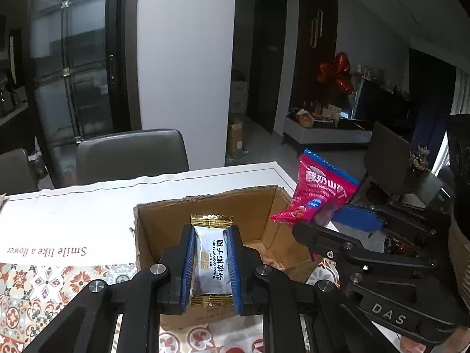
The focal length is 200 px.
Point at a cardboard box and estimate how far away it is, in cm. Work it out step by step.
Location: (235, 125)
Edges: (234, 117), (235, 158)
Span in the image = sqrt((235 - 234)^2 + (158 - 117)^2) = 41 px
Physical span ≈ 32.0 cm
Distance = focal length * physical span / span in the image = 200 * 32.0 / 41 = 156.1 cm
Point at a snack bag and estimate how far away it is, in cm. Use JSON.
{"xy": [324, 188], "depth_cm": 13.4}
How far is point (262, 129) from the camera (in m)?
2.94
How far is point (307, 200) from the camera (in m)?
0.14
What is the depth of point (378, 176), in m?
1.12
